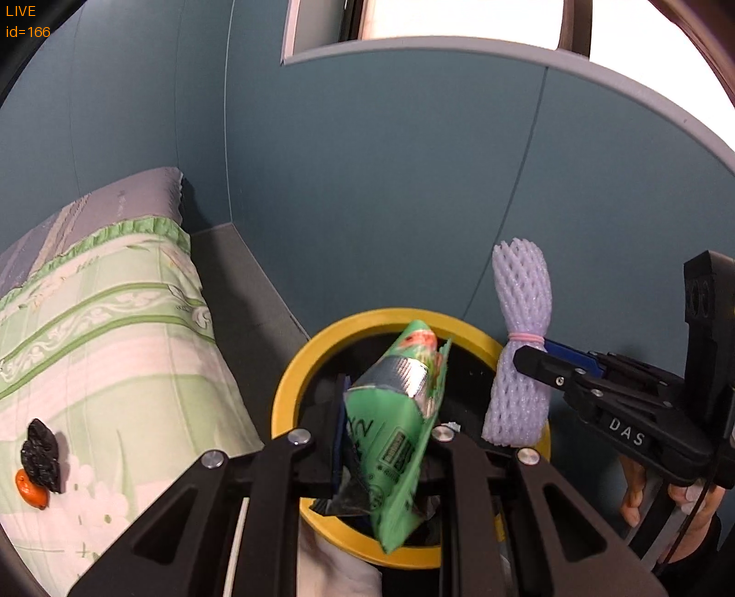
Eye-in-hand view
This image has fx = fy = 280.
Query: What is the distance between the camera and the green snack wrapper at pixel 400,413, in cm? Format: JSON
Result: {"estimate_cm": 8.4}
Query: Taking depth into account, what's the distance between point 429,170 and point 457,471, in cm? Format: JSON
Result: {"estimate_cm": 36.4}
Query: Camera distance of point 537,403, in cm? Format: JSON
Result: {"estimate_cm": 15.4}
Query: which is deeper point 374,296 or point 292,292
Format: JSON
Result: {"estimate": "point 292,292"}
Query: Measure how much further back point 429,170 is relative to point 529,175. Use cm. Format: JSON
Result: {"estimate_cm": 10.4}
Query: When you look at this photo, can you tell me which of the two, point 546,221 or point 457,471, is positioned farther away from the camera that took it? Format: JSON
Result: {"estimate": "point 546,221"}
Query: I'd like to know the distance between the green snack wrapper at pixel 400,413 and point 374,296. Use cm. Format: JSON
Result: {"estimate_cm": 47.2}
